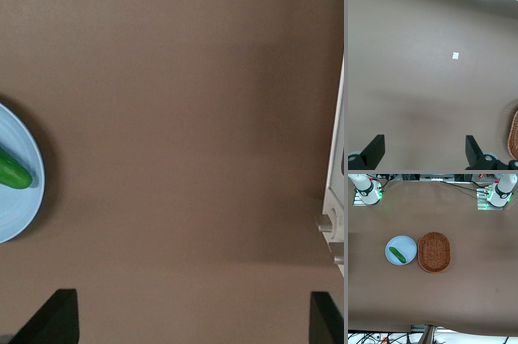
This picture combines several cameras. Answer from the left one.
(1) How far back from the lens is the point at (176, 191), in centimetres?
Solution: 56.0 cm.
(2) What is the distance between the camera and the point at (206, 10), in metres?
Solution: 0.482 m.
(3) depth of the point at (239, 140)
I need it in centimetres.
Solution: 52.6 cm.
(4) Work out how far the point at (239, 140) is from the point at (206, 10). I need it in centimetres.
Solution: 17.2 cm.
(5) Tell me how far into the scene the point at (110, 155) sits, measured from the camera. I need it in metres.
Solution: 0.556 m.
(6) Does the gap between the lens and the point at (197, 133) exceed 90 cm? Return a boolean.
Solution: False
